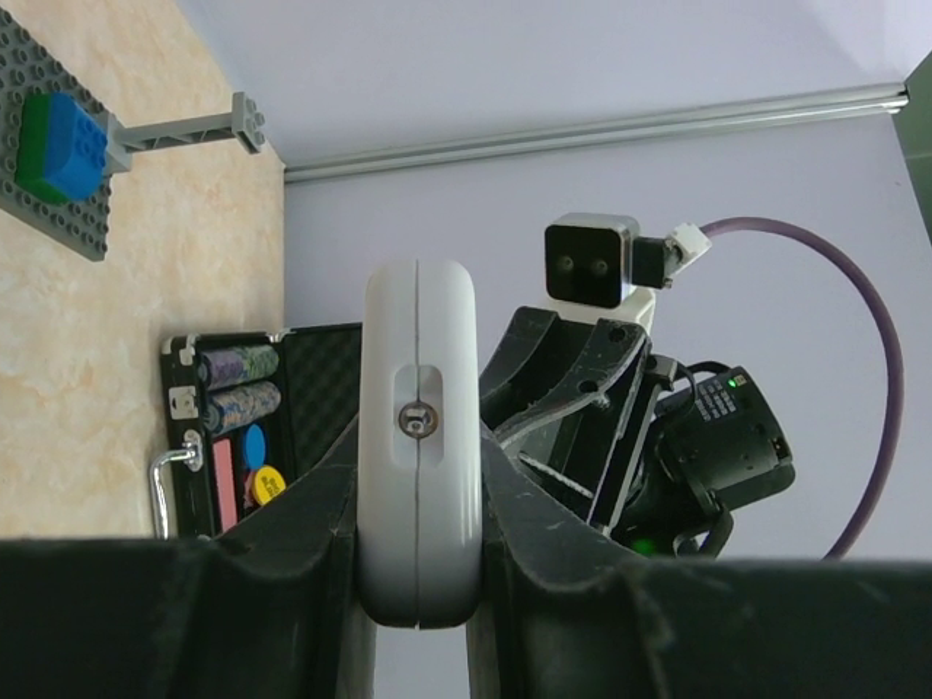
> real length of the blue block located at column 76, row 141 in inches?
~2.4 in
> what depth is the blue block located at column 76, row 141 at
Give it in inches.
~16.0 in
